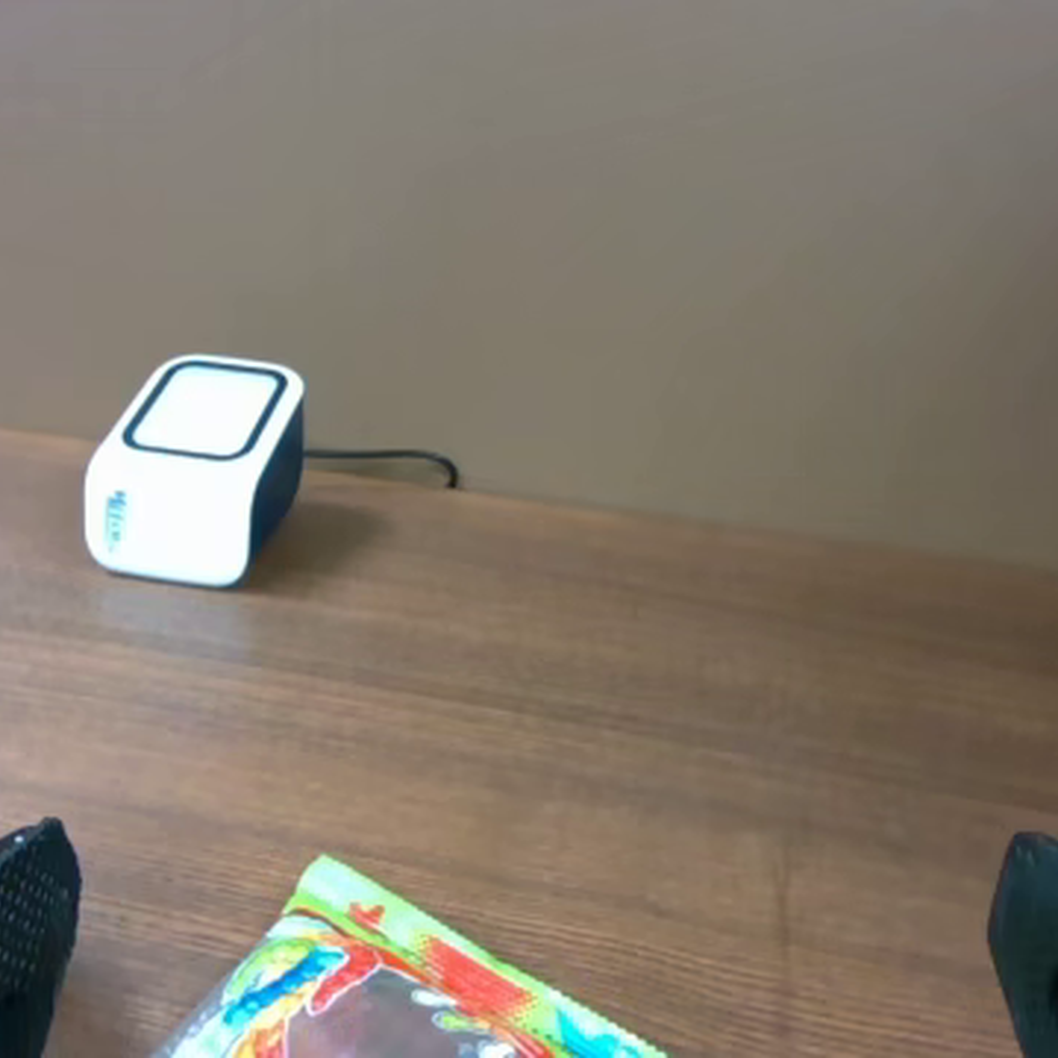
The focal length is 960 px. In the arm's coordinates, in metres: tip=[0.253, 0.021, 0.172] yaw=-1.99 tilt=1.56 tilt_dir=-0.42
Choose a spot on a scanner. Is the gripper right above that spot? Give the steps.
Scanner: pixel (195, 471)
Going straight down, the gripper lands: below the picture
Error right in the picture ≈ -0.162 m
Error up in the picture ≈ 0.376 m
Picture right, in the arm's axes = (cos(yaw), sin(yaw)) = (cos(-1.99), sin(-1.99)) = (-0.407, -0.913)
Picture up, in the arm's axes = (-sin(yaw), cos(yaw)) = (0.913, -0.407)
Move = error right × picture right + error up × picture up = -0.162 × (-0.407, -0.913) + 0.376 × (0.913, -0.407) = (0.409, -0.005) m
Goal = tip + move = (0.253, 0.021) + (0.409, -0.005) = (0.662, 0.016) m
Length of the move = √(0.409² + (-0.005)²) = 0.409 m
Lined up (within 0.02 m)? 0.409 ≥ 0.02, so no
